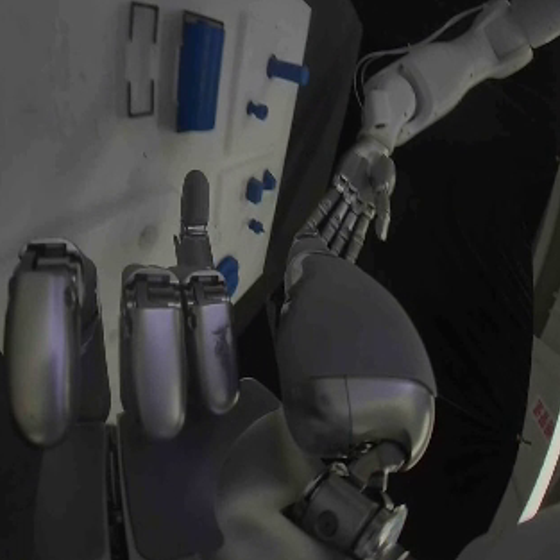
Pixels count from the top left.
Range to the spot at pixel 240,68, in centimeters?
18.1 centimeters
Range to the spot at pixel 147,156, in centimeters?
14.4 centimeters
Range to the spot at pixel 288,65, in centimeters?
20.4 centimeters
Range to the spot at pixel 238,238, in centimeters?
31.9 centimeters
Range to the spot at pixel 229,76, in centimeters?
18.1 centimeters
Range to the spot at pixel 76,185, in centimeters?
10.4 centimeters
